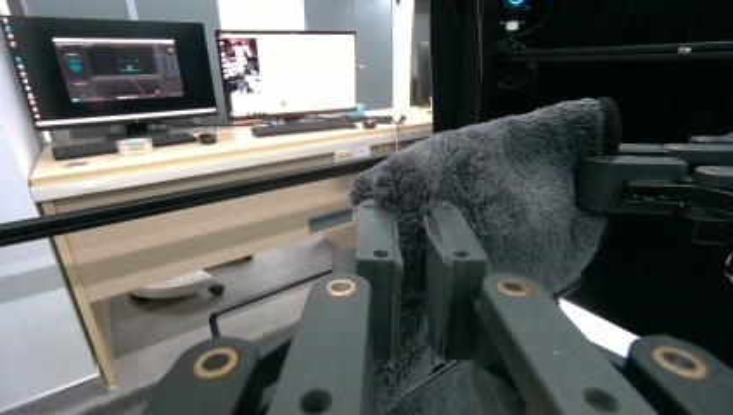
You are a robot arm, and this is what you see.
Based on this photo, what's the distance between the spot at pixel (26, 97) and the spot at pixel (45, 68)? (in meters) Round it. Just about 0.1m.
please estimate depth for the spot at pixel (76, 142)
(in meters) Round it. Around 1.3m.
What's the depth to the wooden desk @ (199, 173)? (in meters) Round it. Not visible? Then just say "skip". Approximately 1.2m.
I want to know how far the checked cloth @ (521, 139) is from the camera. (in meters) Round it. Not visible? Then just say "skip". skip
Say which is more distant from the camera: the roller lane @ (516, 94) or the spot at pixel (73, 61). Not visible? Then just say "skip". skip
